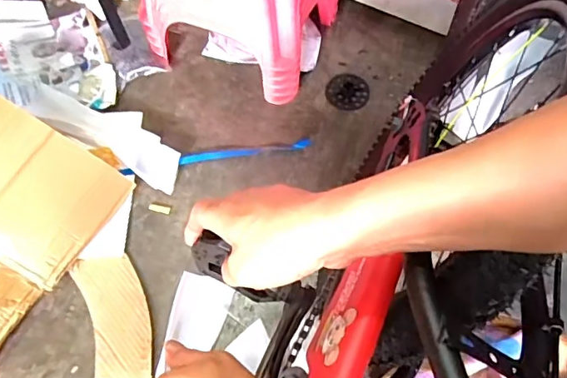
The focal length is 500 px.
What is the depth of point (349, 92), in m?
0.89
